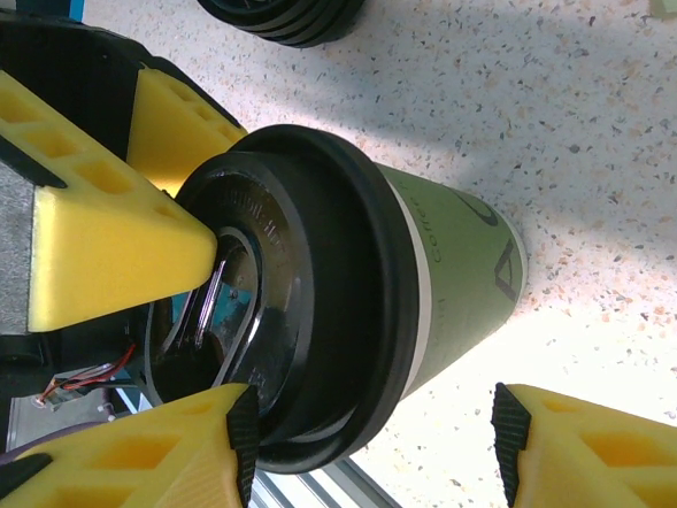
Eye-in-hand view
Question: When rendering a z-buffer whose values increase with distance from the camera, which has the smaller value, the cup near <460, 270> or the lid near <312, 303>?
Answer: the lid

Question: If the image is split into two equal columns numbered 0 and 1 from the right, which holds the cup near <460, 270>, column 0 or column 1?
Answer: column 0

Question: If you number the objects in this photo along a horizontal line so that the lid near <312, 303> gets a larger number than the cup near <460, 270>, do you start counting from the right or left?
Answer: right

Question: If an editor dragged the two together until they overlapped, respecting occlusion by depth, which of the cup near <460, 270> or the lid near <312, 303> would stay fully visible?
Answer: the lid

